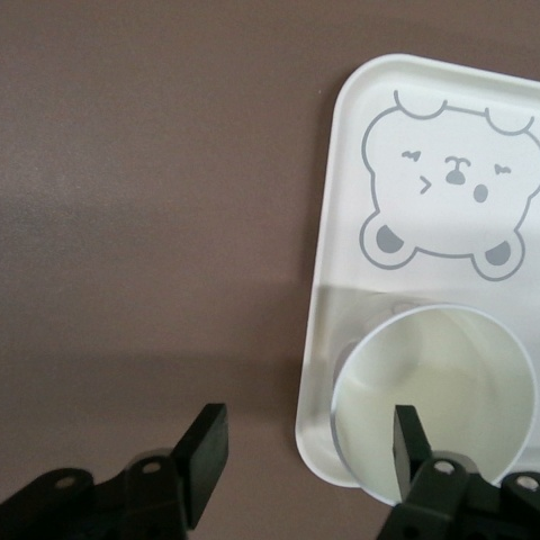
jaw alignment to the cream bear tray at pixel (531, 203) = Right: 11.6 cm, then up: 9.5 cm.
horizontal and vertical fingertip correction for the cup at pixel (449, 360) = Right: 6.7 cm, then up: 1.4 cm.
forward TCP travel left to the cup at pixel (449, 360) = 5.6 cm.
